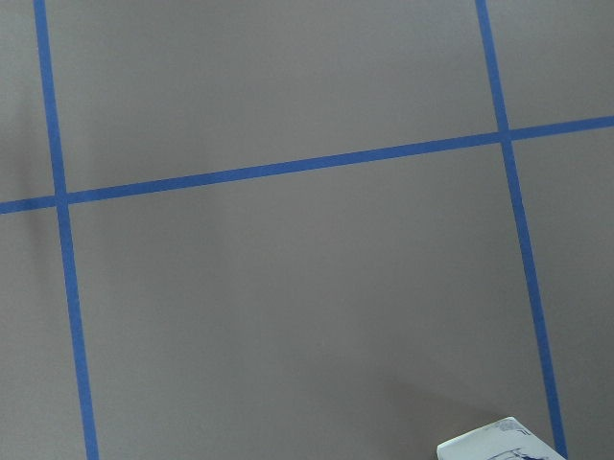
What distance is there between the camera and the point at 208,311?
0.388 meters

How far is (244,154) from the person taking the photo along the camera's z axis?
0.396m

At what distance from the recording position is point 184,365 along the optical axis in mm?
385

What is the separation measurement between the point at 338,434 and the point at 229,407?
96 mm

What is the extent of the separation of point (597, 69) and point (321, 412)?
0.400 metres

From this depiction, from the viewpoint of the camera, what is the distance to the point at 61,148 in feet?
1.285

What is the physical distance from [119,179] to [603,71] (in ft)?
1.480

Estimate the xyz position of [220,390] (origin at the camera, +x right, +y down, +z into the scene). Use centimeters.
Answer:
(-7.5, 13.6, 38.5)

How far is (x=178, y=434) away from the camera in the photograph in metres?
0.382

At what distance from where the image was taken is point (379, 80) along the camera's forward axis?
40.3 cm

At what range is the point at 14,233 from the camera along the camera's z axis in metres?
0.386

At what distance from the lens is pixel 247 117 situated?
39.8 cm

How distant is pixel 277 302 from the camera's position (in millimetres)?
390

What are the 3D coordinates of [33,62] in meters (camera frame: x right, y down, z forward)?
(-0.244, -0.151, 0.395)

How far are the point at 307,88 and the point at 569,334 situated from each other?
321 millimetres

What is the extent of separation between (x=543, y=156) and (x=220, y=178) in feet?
0.958

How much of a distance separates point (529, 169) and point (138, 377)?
1.282 ft

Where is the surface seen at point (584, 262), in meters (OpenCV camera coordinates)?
(0.249, 0.026, 0.400)
